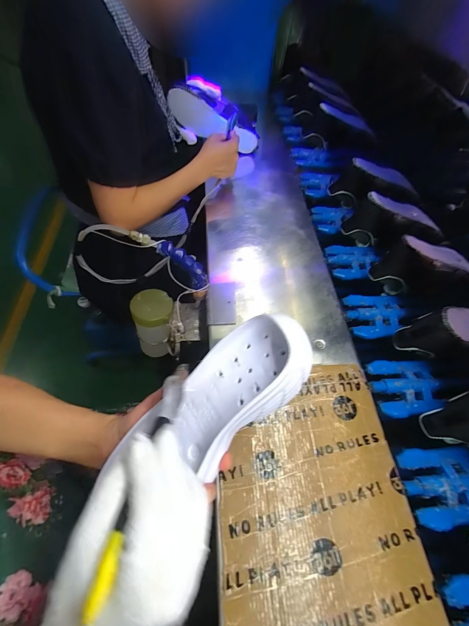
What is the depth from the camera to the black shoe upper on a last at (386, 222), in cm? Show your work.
Edges: (341, 231), (438, 227)
True span parallel to the image plane ≈ 21.2 cm
Apparent span = √((438 - 341)² + (231 - 227)²) = 97 px
Focal length ≈ 280 px
Depth = focal length · true span / apparent span = 280 · 21.2 / 97 = 61.2 cm
